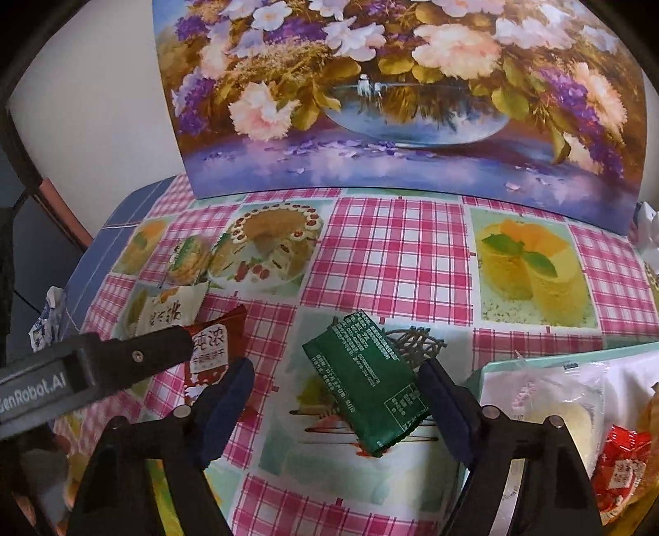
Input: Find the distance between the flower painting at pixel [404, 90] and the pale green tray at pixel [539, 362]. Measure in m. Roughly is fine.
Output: roughly 0.22 meters
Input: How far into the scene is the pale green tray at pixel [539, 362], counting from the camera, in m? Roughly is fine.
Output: roughly 0.10 meters
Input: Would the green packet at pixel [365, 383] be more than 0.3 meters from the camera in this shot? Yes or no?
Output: no
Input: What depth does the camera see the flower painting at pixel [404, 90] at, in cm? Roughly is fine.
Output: roughly 16 centimeters
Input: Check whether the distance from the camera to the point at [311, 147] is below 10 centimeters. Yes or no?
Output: no
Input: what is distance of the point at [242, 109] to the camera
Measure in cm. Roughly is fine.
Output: roughly 21 centimeters
